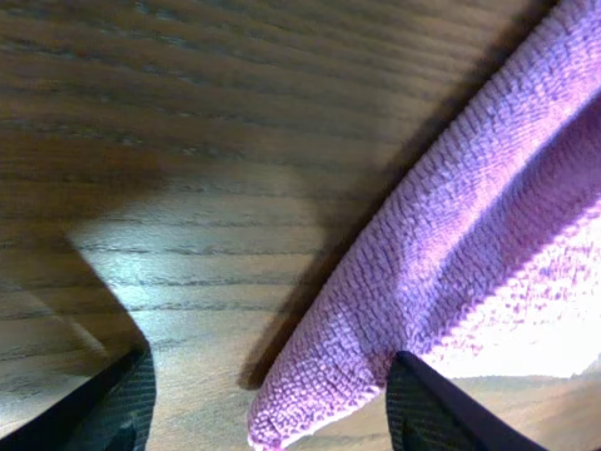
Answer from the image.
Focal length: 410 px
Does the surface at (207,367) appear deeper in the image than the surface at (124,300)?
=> Yes
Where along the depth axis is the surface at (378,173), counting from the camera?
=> Around 9.9 centimeters
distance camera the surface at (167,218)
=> Around 8.0 centimeters
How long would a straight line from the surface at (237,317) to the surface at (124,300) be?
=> Around 2.9 centimeters
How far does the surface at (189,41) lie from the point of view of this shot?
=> Around 6.6 centimeters
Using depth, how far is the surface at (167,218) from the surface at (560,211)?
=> Around 10.4 centimeters
